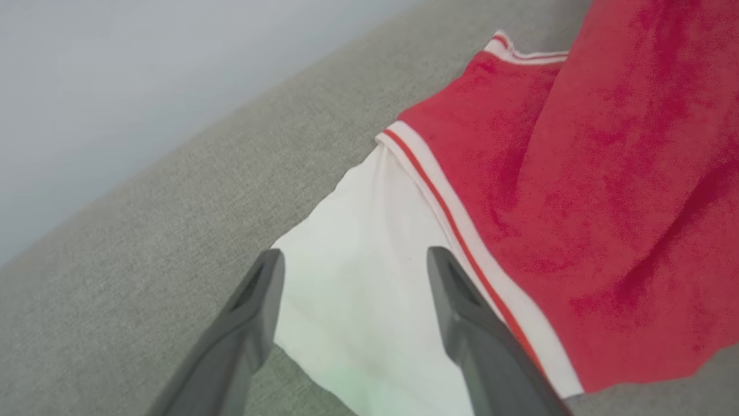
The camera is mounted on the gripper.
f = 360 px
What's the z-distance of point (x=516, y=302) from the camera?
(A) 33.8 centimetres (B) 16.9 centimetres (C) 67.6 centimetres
B
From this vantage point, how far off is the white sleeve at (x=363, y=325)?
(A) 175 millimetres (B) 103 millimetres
A
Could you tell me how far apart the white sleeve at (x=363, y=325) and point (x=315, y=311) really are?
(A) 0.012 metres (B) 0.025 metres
B
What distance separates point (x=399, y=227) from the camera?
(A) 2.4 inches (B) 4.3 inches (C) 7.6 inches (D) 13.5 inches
C
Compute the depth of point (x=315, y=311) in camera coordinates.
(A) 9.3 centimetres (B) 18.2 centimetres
B
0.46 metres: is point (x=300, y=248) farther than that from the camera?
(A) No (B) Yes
A
